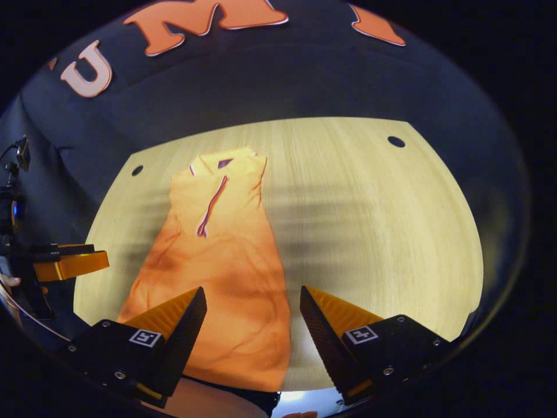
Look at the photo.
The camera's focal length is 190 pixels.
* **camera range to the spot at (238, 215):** 0.360 metres.
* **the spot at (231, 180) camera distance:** 0.412 metres.
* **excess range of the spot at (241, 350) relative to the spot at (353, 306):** 0.106 metres.
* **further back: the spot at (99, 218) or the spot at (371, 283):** The spot at (99, 218).
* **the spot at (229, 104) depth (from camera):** 0.478 metres.
